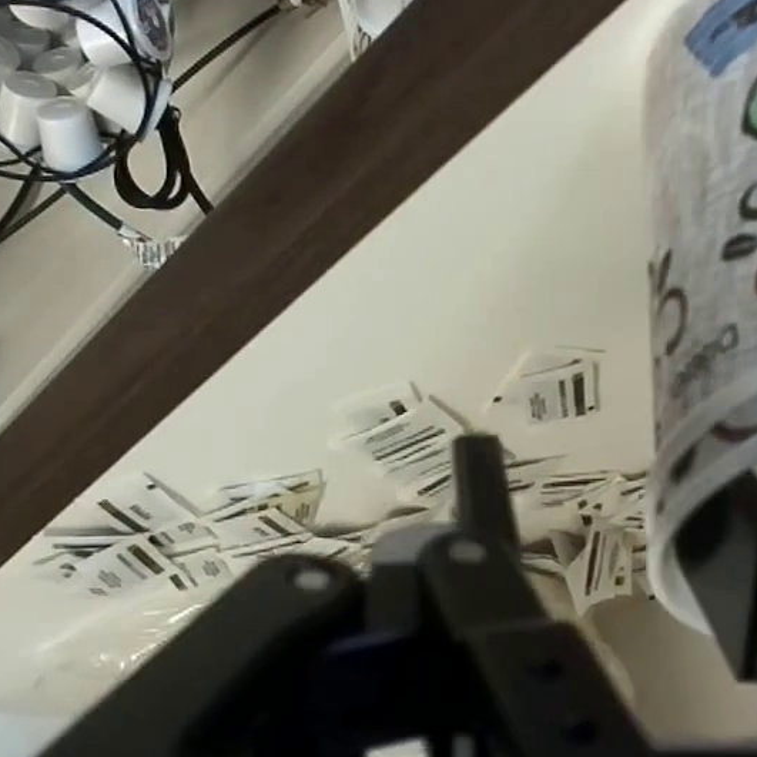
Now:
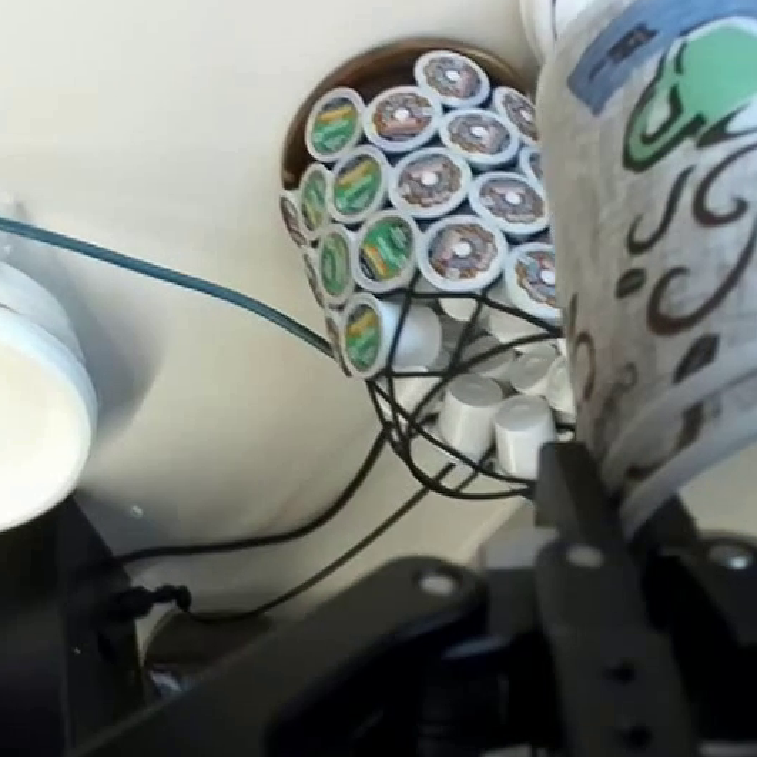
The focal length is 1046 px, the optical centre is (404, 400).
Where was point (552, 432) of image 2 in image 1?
[96, 137]
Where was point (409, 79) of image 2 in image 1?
out of view
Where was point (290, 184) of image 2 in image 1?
out of view
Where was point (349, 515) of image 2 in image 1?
[5, 262]
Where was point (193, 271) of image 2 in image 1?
out of view
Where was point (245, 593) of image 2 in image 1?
out of view
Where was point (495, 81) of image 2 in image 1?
out of view
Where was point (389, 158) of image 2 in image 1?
out of view
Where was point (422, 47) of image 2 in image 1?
out of view
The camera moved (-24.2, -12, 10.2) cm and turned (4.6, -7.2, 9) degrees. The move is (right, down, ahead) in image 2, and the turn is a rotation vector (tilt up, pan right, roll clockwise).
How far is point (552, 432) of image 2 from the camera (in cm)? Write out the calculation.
Match in image 1: (96, 137)
Lens distortion: small
Without the rotation = (96, 137) rotated by (-4.6, 7.2, -9) degrees = (209, 270)
Disparity in x = 209 - 552 = -343 px
Pixels from centre = 209 - 404 = -195 px
Depth = (focal length × move right - pixels from centre × move ahead) / disparity = (1046 × (-24.2) - (-195) × 10.2) / (-343) = (-25313.2 - (-1989)) / (-343) = -23324.2 / (-343) = 68.0 cm
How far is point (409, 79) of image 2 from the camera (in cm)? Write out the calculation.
Match in image 1: out of view, so can't triangulate
Estimated depth ≈ 67.6 cm
